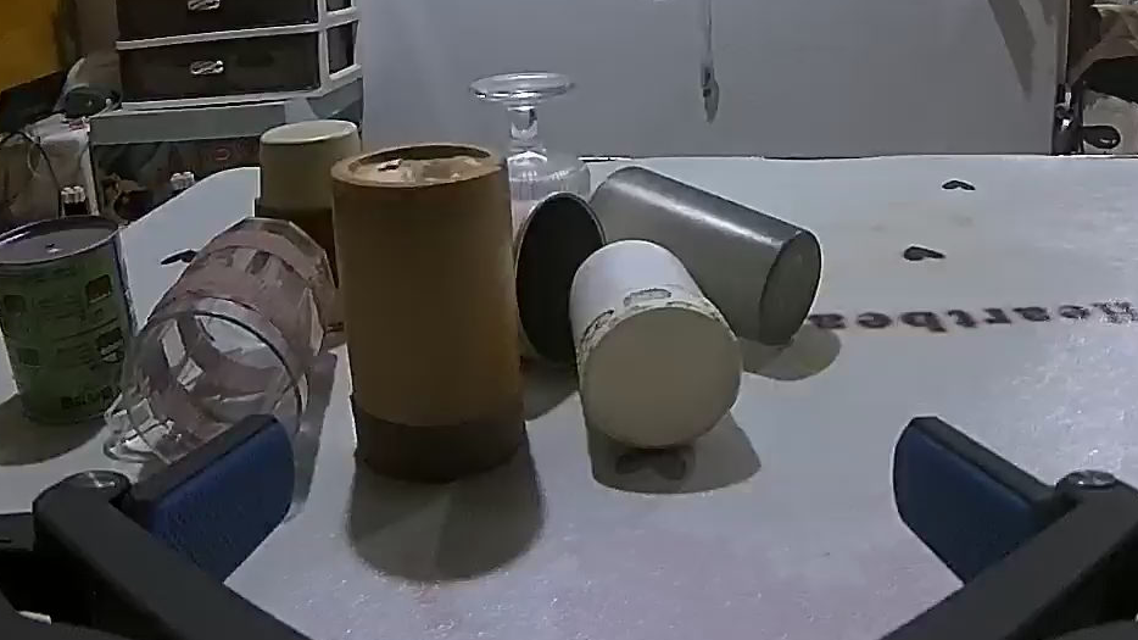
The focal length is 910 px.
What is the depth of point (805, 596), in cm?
27.5
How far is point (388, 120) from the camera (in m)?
1.46
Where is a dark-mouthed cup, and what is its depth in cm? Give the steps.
Location: (557, 256)
Endpoints: (531, 350), (574, 195)
Span in the image = √((574 - 531)² + (350 - 195)²) = 161 px
True span ≈ 7.9 cm
Depth = focal length × true span / span in the image = 910 × 7.9 / 161 = 44.7 cm
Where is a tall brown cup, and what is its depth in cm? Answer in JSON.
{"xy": [433, 311], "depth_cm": 33.3}
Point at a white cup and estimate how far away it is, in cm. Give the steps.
Location: (652, 341)
Endpoints: (575, 353), (734, 333)
Span in the image = √((734 - 575)² + (353 - 333)²) = 160 px
True span ≈ 6.3 cm
Depth = focal length × true span / span in the image = 910 × 6.3 / 160 = 35.8 cm
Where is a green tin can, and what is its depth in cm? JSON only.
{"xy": [63, 317], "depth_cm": 37.3}
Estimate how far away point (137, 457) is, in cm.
35.8
